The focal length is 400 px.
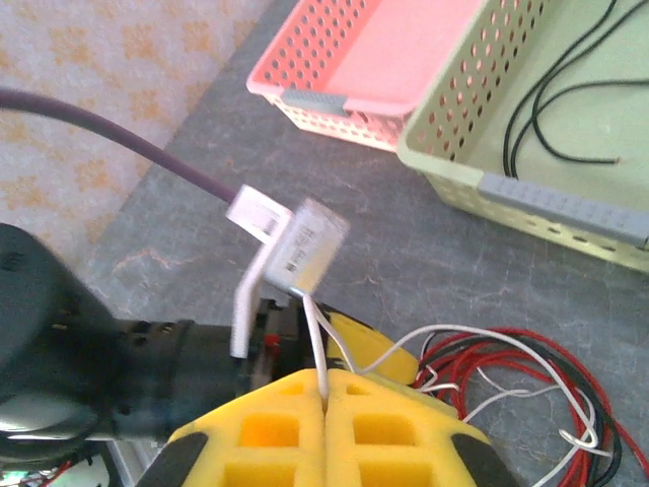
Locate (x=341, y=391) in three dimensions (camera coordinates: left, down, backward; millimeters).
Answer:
(-3, 30, -79)

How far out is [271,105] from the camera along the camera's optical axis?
1.668 feet

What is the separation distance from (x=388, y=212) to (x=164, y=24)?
0.52 meters

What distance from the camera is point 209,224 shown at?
0.47 m

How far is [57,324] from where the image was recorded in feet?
0.39

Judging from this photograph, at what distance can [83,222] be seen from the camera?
0.65 metres

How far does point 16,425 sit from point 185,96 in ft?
2.12

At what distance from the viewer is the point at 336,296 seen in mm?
336

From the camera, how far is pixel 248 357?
171 mm

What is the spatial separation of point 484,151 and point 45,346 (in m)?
0.30

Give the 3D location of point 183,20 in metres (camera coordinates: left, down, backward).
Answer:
(0.234, -0.352, -0.631)

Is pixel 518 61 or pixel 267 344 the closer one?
pixel 267 344

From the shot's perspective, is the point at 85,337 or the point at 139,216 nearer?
the point at 85,337

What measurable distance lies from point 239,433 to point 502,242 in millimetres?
259

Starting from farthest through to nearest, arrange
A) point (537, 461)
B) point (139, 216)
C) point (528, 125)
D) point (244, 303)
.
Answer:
point (139, 216) > point (528, 125) > point (537, 461) > point (244, 303)

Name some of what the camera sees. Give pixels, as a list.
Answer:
- white cable (316, 341)

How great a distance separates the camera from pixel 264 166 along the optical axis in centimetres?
46.1

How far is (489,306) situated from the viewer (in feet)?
0.88
